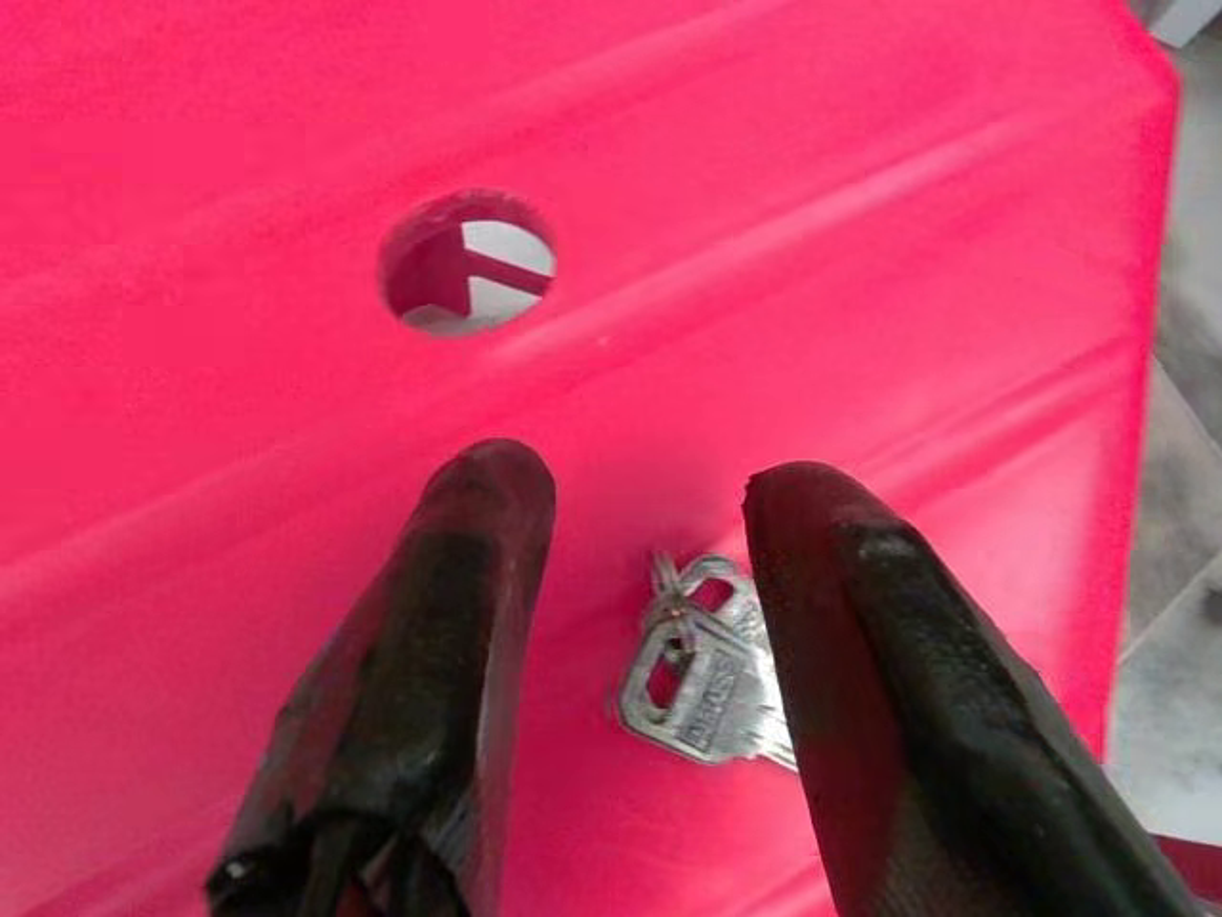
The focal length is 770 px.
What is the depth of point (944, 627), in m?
0.061
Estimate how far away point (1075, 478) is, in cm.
13.0
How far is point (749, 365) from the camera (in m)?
0.128
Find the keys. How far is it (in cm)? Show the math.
Position in the image: (705, 675)
Opposite edges: (707, 554), (707, 763)
Apparent size = 763 - 554 = 209 px
Physical size ≈ 2.9 cm
Distance = focal length × physical size / apparent size = 770 × 2.9 / 209 = 10.7 cm
